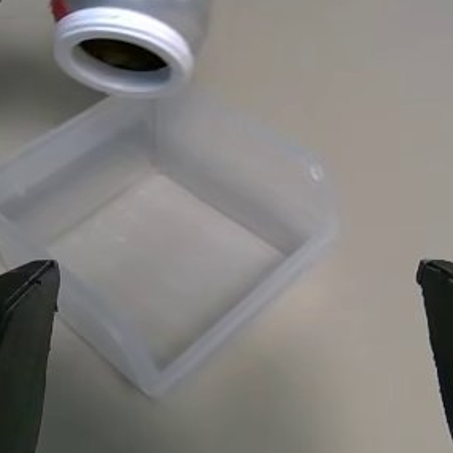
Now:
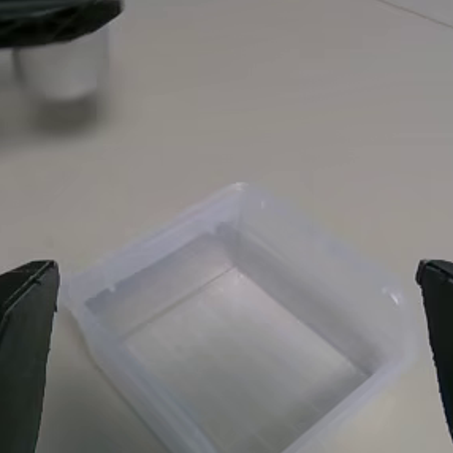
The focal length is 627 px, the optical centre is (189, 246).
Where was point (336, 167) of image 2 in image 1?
[252, 61]
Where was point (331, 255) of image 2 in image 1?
[247, 143]
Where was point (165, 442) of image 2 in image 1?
[87, 339]
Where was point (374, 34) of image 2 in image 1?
out of view
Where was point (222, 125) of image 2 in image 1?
hidden
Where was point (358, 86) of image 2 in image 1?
out of view
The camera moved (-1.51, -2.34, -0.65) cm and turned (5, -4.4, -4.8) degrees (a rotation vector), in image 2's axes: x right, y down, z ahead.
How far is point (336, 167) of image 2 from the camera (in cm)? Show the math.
Match in image 1: (252, 61)
Lens distortion: small
Without the rotation = (252, 61) rotated by (-5, 4.4, 4.8) degrees = (312, 125)
Shift in y = 125 - 167 = -42 px
Pixels from centre = 125 - 246 = -121 px
Depth = (focal length · move down - pixels from centre · move ahead) / shift = (627 · (-2.34) - (-121) · (-0.65)) / (-42) = (-1467.18 - 78.65) / (-42) = -1545.83 / (-42) = 36.8 cm
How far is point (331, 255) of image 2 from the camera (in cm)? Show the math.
Match in image 1: (247, 143)
Lens distortion: small
Without the rotation = (247, 143) rotated by (-5, 4.4, 4.8) degrees = (301, 205)
Shift in y = 205 - 255 = -50 px
Pixels from centre = 205 - 246 = -41 px
Depth = (focal length · move down - pixels from centre · move ahead) / shift = (627 · (-2.34) - (-41) · (-0.65)) / (-50) = (-1467.18 - 26.65) / (-50) = -1493.83 / (-50) = 29.9 cm
